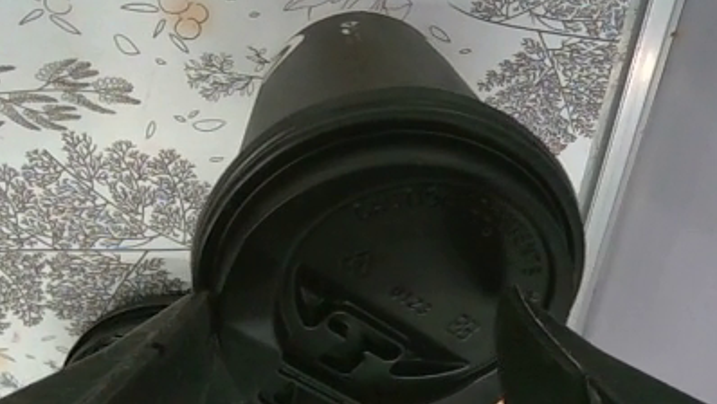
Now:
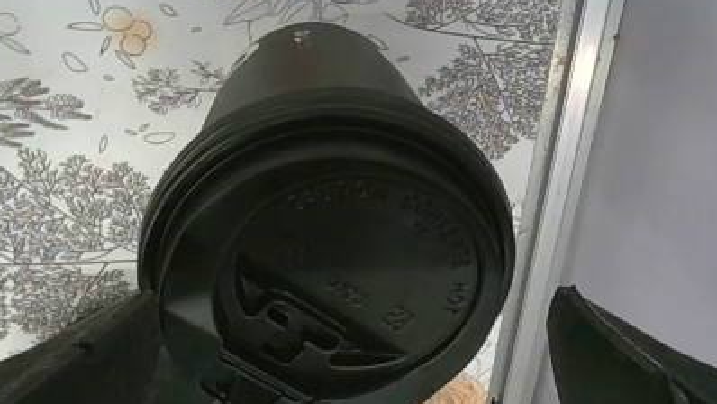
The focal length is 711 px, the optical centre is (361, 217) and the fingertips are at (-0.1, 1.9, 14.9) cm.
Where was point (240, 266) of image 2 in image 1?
[300, 275]
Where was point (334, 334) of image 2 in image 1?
[395, 343]
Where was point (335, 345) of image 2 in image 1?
[397, 355]
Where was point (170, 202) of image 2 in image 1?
[231, 204]
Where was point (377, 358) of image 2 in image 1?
[439, 367]
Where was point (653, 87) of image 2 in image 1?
[709, 85]
